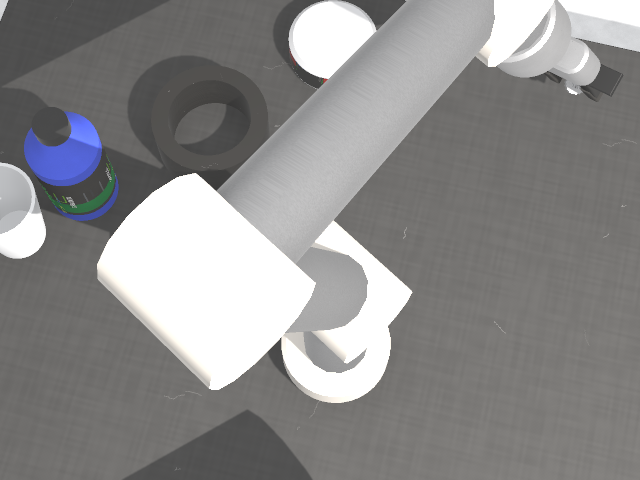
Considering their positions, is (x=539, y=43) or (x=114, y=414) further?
(x=114, y=414)

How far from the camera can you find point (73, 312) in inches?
39.59

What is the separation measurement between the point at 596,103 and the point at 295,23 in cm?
30.0

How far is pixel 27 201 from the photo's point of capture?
1.01 metres

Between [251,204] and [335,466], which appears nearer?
[251,204]

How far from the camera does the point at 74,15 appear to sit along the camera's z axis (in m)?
1.11

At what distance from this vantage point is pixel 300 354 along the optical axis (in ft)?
3.14

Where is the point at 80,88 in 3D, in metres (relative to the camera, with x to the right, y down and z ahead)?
(-0.232, -0.147, 1.080)

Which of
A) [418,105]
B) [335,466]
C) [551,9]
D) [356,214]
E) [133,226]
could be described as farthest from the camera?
[356,214]

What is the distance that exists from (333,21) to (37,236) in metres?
0.34

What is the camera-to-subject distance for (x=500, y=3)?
0.70m

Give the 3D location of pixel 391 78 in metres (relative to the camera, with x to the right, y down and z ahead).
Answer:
(0.040, -0.090, 0.624)

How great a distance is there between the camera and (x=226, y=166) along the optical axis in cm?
100.1

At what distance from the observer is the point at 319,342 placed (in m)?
0.87

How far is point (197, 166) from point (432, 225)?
223 millimetres

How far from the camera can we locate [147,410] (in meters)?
0.98

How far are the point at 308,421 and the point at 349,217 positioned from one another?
0.19 m
